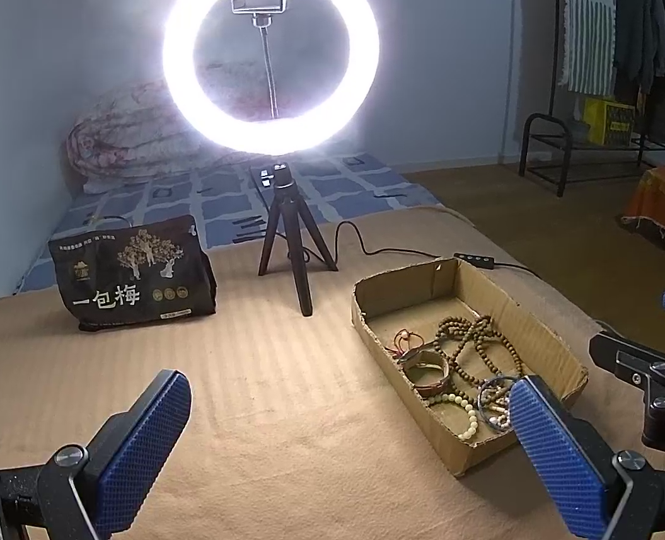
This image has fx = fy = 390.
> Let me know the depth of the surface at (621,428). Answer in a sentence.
The camera is 31.9 cm from the surface at (621,428).
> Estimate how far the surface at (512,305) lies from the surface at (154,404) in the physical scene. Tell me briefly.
Approximately 43.2 cm.
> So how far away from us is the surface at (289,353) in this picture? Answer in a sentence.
The depth is 46.7 cm.
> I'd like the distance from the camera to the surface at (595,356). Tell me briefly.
Somewhere near 15.7 cm.
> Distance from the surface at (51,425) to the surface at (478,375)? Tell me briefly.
~51.6 cm
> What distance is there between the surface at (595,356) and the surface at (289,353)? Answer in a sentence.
I get 36.5 cm.
